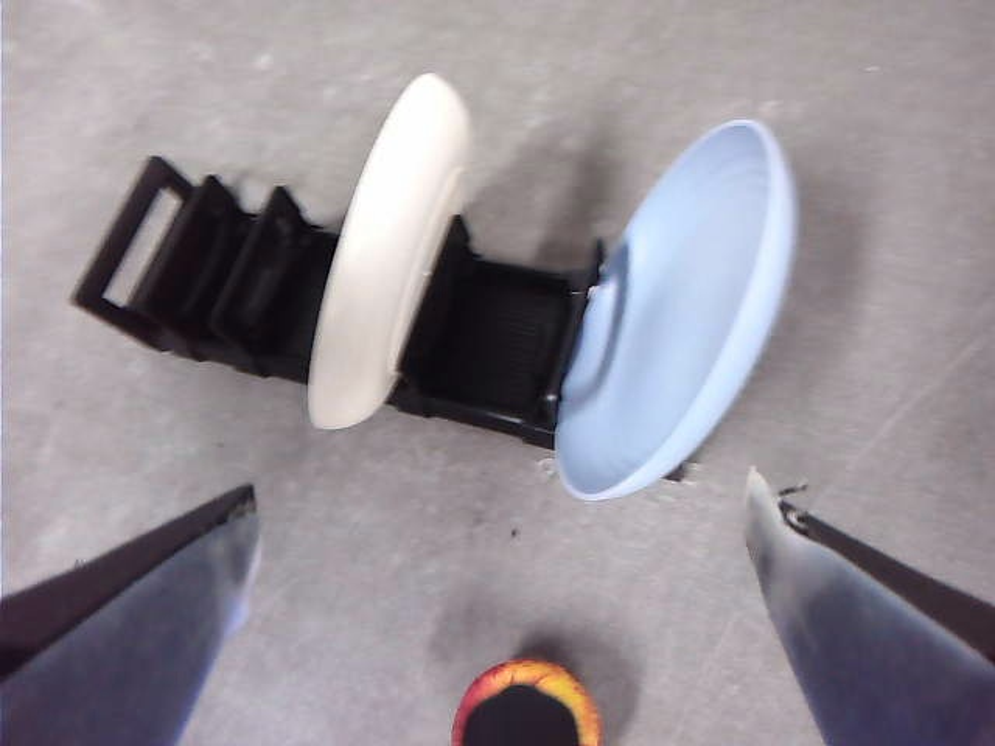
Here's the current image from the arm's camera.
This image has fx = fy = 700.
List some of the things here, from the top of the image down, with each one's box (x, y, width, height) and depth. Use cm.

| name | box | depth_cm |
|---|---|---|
| white plate | [308, 75, 162, 354] | 30.7 |
| light blue plate | [557, 120, 239, 380] | 36.6 |

